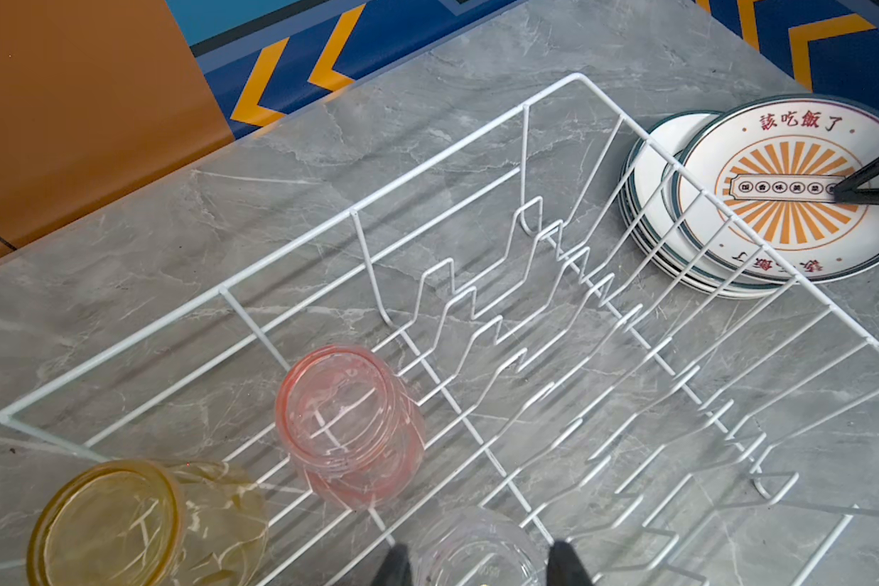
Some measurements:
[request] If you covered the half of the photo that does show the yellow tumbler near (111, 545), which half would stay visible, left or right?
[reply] Right
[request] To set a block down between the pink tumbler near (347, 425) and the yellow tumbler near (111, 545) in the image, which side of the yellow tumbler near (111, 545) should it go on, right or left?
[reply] Right
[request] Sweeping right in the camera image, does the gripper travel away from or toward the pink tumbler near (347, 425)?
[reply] Away from
